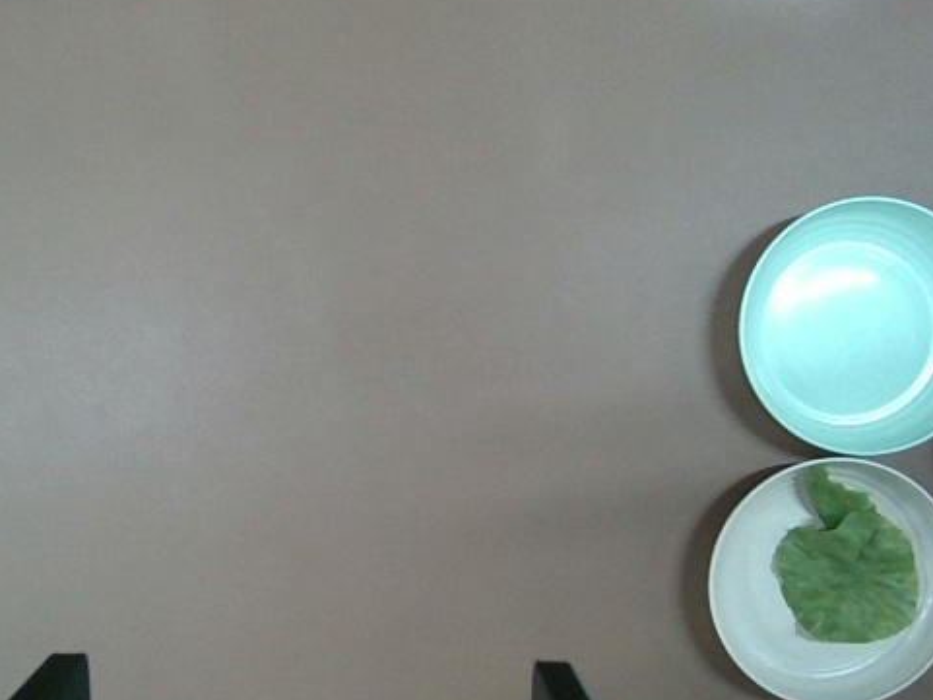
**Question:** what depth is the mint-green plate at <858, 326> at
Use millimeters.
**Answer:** 590

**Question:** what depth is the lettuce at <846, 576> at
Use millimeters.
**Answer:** 589

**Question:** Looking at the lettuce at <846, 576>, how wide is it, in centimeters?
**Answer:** 11.1

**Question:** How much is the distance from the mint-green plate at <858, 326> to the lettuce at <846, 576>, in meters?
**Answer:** 0.198

